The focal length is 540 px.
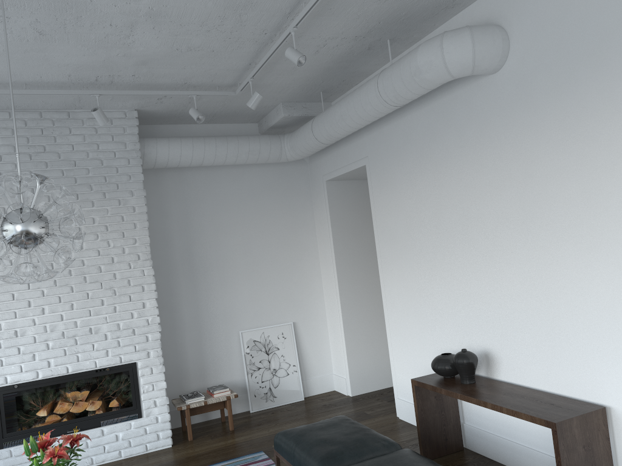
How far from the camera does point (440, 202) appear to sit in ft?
13.8

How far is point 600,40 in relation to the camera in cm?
285

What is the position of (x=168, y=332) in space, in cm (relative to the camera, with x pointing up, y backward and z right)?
(-105, -569, -151)

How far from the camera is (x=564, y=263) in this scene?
320cm

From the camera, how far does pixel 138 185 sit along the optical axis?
5.12 m

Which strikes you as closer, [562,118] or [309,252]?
[562,118]

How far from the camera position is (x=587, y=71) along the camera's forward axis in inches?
116

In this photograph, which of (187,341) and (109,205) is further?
(187,341)

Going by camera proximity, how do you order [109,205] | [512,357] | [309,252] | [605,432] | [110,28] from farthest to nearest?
1. [309,252]
2. [109,205]
3. [512,357]
4. [110,28]
5. [605,432]

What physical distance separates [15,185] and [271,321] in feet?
13.0

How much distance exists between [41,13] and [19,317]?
268 centimetres

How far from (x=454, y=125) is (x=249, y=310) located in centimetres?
318

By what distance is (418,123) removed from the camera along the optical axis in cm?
438

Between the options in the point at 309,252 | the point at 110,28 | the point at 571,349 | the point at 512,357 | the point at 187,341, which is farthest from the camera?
the point at 309,252

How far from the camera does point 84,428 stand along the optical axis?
477cm

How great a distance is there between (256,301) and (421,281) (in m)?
2.22

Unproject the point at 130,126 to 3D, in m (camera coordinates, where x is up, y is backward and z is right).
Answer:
(1.02, -5.14, -1.72)

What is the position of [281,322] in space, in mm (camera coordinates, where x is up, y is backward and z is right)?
(-1030, -6191, -339)

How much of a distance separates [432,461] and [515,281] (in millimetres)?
1321

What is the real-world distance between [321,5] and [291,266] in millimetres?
3403

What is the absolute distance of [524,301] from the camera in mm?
3518

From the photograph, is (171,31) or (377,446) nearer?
(377,446)

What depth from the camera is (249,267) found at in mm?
6097
